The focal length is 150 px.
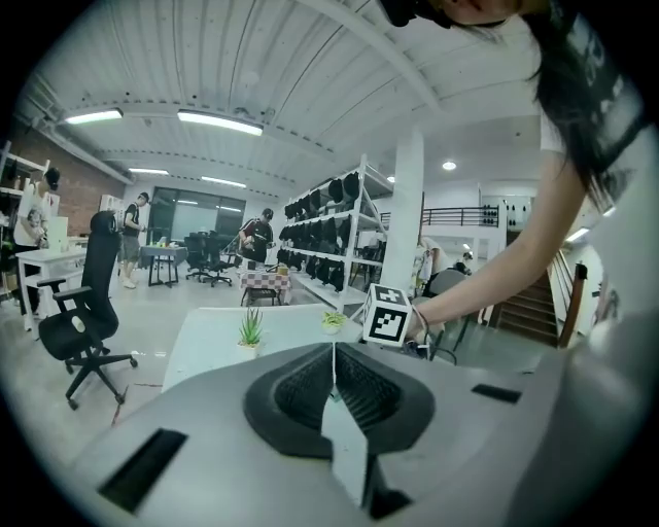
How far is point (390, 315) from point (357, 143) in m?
2.890

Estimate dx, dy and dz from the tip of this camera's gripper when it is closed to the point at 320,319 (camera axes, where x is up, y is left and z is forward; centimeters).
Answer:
(-18.6, 5.2, 54.0)

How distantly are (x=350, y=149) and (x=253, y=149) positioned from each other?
77.98 inches

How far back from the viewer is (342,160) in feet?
8.338

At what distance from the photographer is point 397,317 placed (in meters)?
0.219

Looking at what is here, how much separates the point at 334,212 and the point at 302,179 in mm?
2827

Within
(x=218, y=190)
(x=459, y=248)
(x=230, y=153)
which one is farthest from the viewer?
(x=459, y=248)

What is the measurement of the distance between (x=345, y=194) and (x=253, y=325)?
4.816 feet

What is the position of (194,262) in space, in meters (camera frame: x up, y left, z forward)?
(0.033, 3.190, 2.943)

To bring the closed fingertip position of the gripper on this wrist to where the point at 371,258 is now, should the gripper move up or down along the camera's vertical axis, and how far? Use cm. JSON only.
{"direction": "up", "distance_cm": 11.5}

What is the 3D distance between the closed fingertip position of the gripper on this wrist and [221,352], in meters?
0.393

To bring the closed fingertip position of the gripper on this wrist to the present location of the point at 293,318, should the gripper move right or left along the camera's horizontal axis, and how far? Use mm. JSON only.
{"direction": "left", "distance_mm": 159}

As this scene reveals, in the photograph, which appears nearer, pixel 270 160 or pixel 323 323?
pixel 323 323

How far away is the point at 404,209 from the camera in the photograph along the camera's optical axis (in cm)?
145.9

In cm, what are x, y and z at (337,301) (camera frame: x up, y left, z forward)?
(-34.3, -5.9, 142.2)

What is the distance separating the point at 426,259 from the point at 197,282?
426.4 centimetres

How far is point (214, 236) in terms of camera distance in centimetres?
282.1

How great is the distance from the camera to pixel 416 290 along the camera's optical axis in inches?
66.80

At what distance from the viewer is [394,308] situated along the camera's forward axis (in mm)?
220

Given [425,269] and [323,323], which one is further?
[425,269]

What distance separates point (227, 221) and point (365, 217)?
495.2 centimetres

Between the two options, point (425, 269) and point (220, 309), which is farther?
point (425, 269)

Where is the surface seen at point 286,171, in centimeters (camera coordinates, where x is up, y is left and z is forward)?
(236.0, 111.4, 351.4)

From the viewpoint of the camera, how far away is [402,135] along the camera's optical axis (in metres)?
1.431

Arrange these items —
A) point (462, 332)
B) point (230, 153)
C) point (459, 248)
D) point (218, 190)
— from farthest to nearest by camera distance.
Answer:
point (459, 248), point (218, 190), point (230, 153), point (462, 332)

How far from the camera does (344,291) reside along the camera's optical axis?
1371 millimetres

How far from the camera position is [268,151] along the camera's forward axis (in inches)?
105.40
